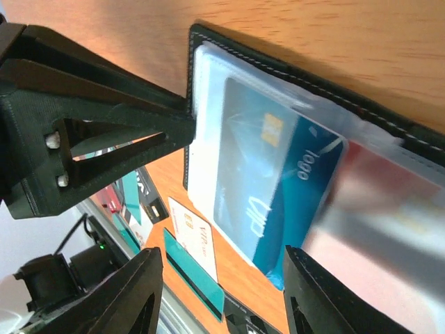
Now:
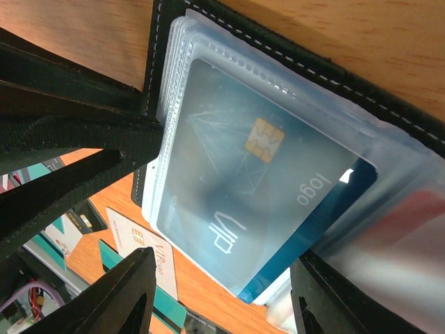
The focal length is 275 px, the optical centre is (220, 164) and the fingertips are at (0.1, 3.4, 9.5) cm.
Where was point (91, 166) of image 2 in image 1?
[147, 142]
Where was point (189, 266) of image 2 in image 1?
[225, 247]
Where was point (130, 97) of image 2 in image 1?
[177, 102]
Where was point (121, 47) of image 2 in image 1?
[176, 72]
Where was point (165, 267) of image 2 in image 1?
[207, 249]
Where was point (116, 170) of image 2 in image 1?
[162, 147]
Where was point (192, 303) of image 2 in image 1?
[228, 284]
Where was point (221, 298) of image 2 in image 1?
[248, 277]
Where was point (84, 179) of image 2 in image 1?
[142, 150]
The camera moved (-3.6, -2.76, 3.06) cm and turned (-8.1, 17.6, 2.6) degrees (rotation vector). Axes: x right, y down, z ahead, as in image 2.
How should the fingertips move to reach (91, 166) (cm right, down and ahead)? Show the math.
Same point in image 1: (147, 142)
Lens distortion: small
With the camera's turn undone = (147, 142) rotated by (8.1, -17.6, -2.6) degrees = (40, 102)
Parallax in y = 102 − 166 = -64 px
Pixels from centre = 102 − 164 = -62 px
Depth = (focal length × move down − pixels from centre × move ahead) / parallax = (275 × (-2.76) − (-62) × 3.06) / (-64) = (-759 − (-189.72)) / (-64) = -569.28 / (-64) = 8.9 cm
Right of the camera = (x − centre x) × depth / focal length = (91 − 220) × 8.9 / 275 = -4.2 cm
Down from the camera = (y − centre y) × depth / focal length = (166 − 164) × 8.9 / 275 = 0.1 cm
From the fingertips = (right, down, depth) − fingertips = (-4.2, 0.1, 8.9) − (0.1, 3.4, 9.5) = (-4.3, -3.3, -0.6) cm
Between the fingers? no
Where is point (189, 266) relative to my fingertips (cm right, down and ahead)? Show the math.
Same point in image 1: (225, 247)
Lens distortion: small
With the camera's turn undone = (225, 247) rotated by (8.1, -17.6, -2.6) degrees = (142, 210)
Parallax in y = 210 − 266 = -56 px
Pixels from centre = 210 − 164 = 46 px
Depth = (focal length × move down − pixels from centre × move ahead) / parallax = (275 × (-2.76) − 46 × 3.06) / (-56) = (-759 − 140.76) / (-56) = -899.76 / (-56) = 16.1 cm
Right of the camera = (x − centre x) × depth / focal length = (189 − 220) × 16.1 / 275 = -1.8 cm
Down from the camera = (y − centre y) × depth / focal length = (266 − 164) × 16.1 / 275 = 6.0 cm
From the fingertips = (right, down, depth) − fingertips = (-1.8, 6.0, 16.1) − (0.1, 3.4, 9.5) = (-1.9, 2.6, 6.6) cm
Between the fingers? no
